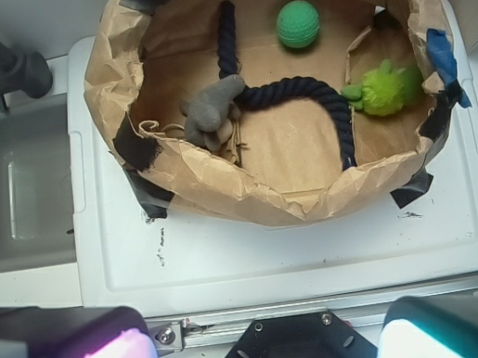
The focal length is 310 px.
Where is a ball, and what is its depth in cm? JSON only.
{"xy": [298, 22], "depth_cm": 26.7}
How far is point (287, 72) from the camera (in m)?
0.29
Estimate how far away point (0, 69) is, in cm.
28.6
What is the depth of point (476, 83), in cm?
29.3
